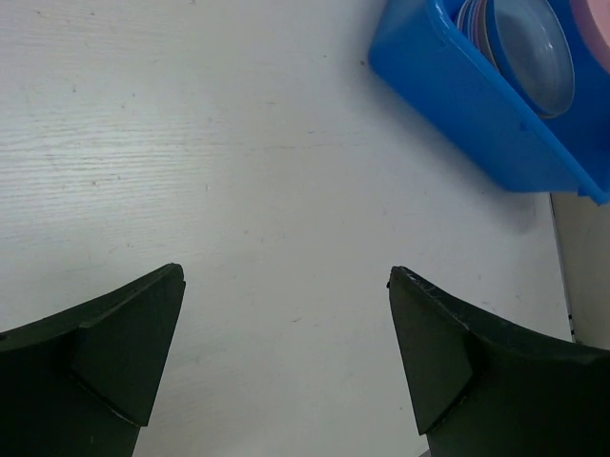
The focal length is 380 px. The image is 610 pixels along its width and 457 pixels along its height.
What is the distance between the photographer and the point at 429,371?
0.338 feet

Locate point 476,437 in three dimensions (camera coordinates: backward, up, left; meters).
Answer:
(-0.078, -0.044, -0.038)

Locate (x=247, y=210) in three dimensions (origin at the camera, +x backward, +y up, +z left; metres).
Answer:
(-0.354, 0.020, 0.048)

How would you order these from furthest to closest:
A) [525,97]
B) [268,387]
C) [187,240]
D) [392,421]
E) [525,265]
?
[525,265] > [525,97] > [392,421] > [268,387] > [187,240]

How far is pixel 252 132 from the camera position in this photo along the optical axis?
36.3 centimetres

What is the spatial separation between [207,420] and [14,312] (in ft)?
0.563

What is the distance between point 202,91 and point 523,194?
1.759 ft

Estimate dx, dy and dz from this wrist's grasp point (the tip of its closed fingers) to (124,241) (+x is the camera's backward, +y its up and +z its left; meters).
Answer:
(-0.148, 0.009, 0.133)

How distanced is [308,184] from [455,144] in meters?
0.251

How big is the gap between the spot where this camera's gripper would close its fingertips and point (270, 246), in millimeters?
216

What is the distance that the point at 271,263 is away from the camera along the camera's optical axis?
36.3 cm

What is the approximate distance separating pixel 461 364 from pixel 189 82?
33.0 cm

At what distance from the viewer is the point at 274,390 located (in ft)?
1.163

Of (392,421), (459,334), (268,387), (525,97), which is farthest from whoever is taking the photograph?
(525,97)

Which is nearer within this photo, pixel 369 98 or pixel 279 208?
pixel 279 208

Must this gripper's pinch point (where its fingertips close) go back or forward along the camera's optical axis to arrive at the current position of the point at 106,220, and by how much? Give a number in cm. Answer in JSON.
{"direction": "forward", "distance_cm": 14.2}

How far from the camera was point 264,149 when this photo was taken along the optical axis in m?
0.369

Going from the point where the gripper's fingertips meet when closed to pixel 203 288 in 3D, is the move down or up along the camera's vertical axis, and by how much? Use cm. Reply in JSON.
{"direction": "down", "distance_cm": 3.2}

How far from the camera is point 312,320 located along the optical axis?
382 millimetres

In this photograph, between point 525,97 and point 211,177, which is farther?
point 525,97

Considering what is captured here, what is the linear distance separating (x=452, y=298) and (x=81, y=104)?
12.01 inches

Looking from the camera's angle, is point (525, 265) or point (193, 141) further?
point (525, 265)

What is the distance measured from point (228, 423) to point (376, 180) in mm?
300

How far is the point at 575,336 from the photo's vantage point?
2.351ft

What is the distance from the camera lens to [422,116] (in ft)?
1.613

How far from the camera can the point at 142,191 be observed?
307mm

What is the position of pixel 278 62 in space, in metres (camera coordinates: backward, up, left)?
(-0.386, 0.176, 0.020)
